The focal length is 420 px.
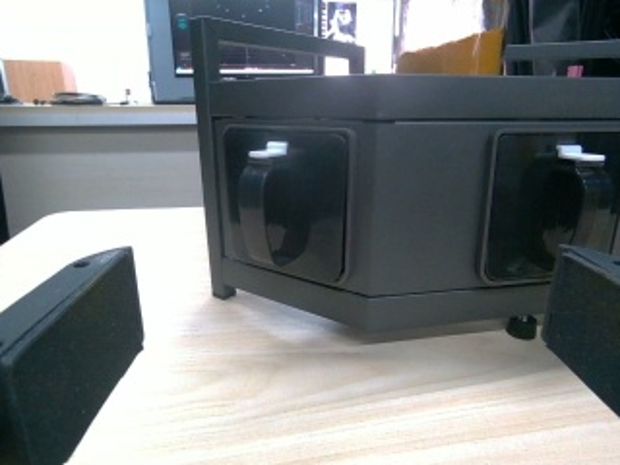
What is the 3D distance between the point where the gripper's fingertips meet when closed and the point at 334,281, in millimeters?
91

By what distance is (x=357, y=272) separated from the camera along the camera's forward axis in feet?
0.644

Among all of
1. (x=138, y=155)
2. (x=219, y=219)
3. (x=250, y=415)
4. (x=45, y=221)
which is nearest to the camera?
(x=250, y=415)

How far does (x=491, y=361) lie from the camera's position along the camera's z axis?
0.202 meters

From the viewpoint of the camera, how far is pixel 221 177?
234 mm

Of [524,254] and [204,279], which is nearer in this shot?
[524,254]

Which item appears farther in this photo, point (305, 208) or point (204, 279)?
point (204, 279)

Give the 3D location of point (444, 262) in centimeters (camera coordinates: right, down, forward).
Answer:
(6.4, 1.4, 20.1)

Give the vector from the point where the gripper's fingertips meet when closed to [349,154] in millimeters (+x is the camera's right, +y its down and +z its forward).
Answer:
(10, -42, 70)

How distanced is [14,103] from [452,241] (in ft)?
5.690

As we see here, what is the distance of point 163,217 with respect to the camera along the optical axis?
44.9 centimetres

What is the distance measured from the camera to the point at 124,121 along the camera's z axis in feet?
4.752

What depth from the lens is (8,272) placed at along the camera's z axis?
306mm

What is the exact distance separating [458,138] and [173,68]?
6.010 feet

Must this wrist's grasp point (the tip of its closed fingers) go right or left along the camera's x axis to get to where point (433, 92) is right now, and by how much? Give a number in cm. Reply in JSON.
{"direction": "right", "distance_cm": 4.5}

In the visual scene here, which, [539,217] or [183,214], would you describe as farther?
[183,214]

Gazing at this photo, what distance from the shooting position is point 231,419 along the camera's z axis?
0.161 meters

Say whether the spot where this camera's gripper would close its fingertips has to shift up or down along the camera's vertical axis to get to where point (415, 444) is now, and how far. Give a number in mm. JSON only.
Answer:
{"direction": "down", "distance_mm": 68}

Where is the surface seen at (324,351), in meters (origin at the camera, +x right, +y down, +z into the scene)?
(0.007, 0.059, 0.209)

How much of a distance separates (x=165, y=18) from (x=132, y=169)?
2.288 feet

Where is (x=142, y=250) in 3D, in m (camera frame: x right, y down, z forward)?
(-0.141, 0.016, 0.351)

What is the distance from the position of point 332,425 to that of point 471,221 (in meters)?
0.110

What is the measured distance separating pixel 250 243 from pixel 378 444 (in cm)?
9.7

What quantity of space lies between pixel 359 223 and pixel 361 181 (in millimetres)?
19

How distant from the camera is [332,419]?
0.162m

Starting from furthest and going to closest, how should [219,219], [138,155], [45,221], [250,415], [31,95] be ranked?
[31,95]
[138,155]
[45,221]
[219,219]
[250,415]

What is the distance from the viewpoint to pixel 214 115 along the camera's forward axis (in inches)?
8.86
